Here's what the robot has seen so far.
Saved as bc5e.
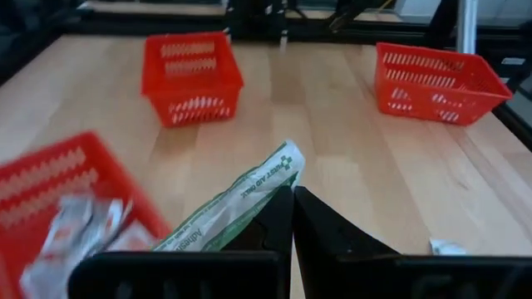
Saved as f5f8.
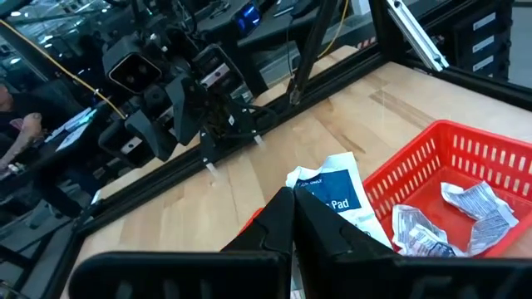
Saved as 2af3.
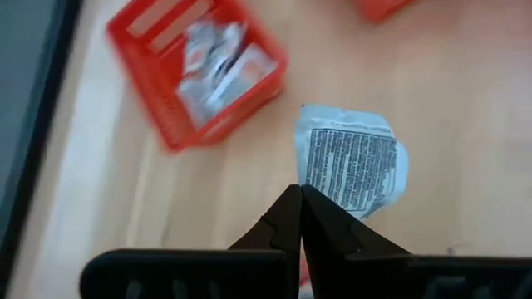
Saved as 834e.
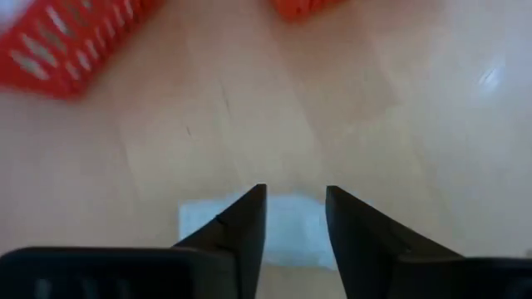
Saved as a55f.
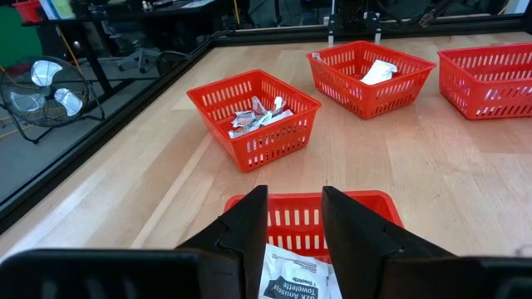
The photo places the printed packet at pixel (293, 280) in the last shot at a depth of 177 millimetres.
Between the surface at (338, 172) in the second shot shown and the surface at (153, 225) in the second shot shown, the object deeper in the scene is the surface at (153, 225) in the second shot shown.
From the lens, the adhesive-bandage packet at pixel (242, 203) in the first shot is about 111 millimetres away.
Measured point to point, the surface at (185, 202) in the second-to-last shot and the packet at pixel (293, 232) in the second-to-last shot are 56 millimetres apart.
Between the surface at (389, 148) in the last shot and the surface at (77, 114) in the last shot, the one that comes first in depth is the surface at (389, 148) in the last shot.
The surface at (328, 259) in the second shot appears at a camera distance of 61 millimetres.
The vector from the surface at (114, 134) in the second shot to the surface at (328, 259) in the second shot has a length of 320 millimetres.
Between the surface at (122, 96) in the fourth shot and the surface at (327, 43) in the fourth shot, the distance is 114 millimetres.
